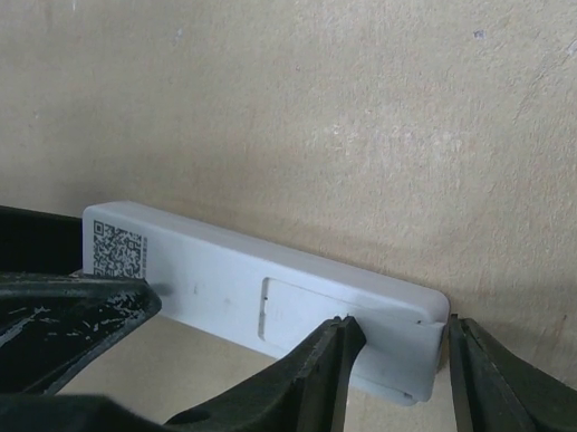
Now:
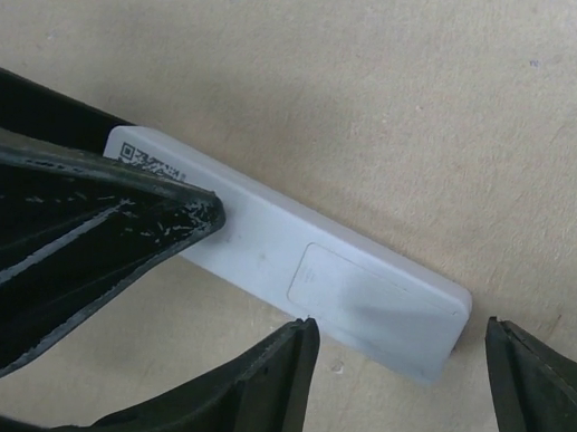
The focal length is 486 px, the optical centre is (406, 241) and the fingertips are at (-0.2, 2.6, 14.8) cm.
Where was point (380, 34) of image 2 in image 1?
[314, 41]
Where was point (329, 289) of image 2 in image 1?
[296, 321]
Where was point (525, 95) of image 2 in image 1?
[476, 72]
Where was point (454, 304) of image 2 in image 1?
[416, 312]
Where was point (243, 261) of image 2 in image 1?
[211, 309]
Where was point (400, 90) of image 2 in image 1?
[345, 97]
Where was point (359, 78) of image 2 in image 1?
[304, 93]
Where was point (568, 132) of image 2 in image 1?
[533, 103]
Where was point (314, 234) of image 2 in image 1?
[274, 268]
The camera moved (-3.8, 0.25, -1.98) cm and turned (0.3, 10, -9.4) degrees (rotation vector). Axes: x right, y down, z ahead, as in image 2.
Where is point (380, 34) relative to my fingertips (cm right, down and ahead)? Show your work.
Same point in image 1: (314, 41)
Lens distortion: small
Without the rotation = (314, 41) rotated by (-0.3, -10, 9.4) degrees = (259, 15)
Shift in x = 259 − 380 = -121 px
Pixels from centre = 259 − 406 = -147 px
Depth = (focal length × move right − pixels from centre × move ahead) ÷ shift = (486 × (-3.8) − (-147) × (-1.98)) ÷ (-121) = (-1846.8 − 291.06) ÷ (-121) = -2137.86 ÷ (-121) = 17.7 cm
Right of the camera = (x − centre x) × depth ÷ focal length = (380 − 406) × 17.7 ÷ 486 = -0.9 cm
Down from the camera = (y − centre y) × depth ÷ focal length = (34 − 241) × 17.7 ÷ 486 = -7.5 cm
Offset = (right, down, depth) − fingertips = (-0.9, -7.5, 17.7) − (-0.2, 2.6, 14.8) = (-0.7, -10.1, 2.9) cm
Between the fingers? no
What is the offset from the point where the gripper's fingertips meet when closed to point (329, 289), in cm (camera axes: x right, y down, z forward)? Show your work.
Same point in image 1: (296, 321)
Lens distortion: small
Without the rotation = (296, 321) rotated by (-0.3, -10, 9.4) degrees = (190, 301)
Shift in x = 190 − 329 = -139 px
Pixels from centre = 190 − 406 = -216 px
Depth = (focal length × move right − pixels from centre × move ahead) ÷ shift = (486 × (-3.8) − (-216) × (-1.98)) ÷ (-139) = (-1846.8 − 427.68) ÷ (-139) = -2274.48 ÷ (-139) = 16.4 cm
Right of the camera = (x − centre x) × depth ÷ focal length = (329 − 406) × 16.4 ÷ 486 = -2.6 cm
Down from the camera = (y − centre y) × depth ÷ focal length = (289 − 241) × 16.4 ÷ 486 = 1.6 cm
Offset = (right, down, depth) − fingertips = (-2.6, 1.6, 16.4) − (-0.2, 2.6, 14.8) = (-2.4, -1.0, 1.6) cm
Between the fingers? no
